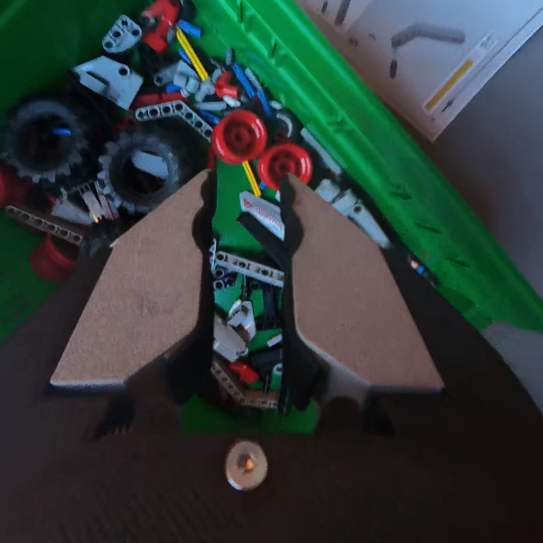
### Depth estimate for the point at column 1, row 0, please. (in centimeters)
Depth: 13.1 centimeters.

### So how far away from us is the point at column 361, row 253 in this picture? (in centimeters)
9.4 centimeters, roughly.

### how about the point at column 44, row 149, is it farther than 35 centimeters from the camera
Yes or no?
No

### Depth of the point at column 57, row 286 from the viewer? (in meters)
Close to 0.228 meters.

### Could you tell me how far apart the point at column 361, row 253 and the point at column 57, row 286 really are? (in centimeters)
Somewhere around 20.8 centimeters.

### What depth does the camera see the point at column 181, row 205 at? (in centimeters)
About 10.7 centimeters from the camera.

